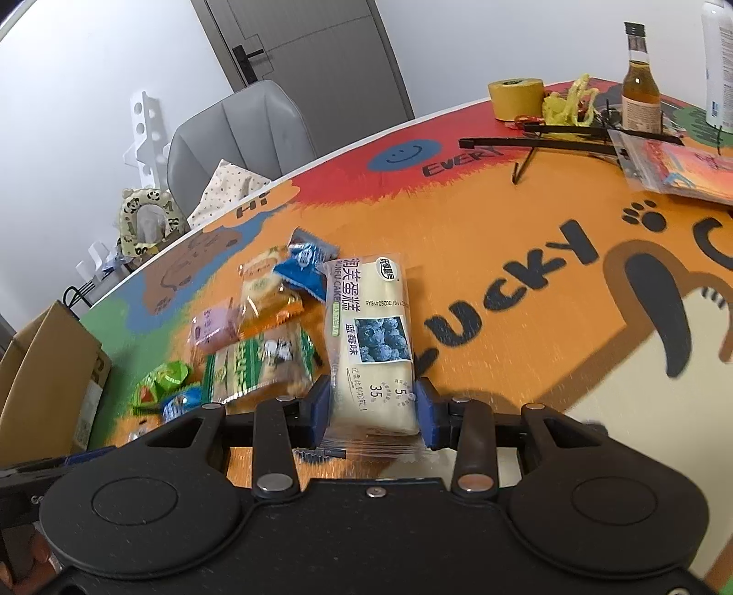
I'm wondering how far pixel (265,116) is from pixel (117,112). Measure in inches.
Roughly 48.8 in.
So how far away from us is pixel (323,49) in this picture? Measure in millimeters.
It's about 1450 mm away.
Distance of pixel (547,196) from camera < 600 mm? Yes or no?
yes
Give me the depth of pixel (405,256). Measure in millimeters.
Maybe 257 mm.
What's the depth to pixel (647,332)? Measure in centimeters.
Somewhere near 14.7 cm.
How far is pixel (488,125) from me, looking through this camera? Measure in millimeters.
Roughly 406 mm.
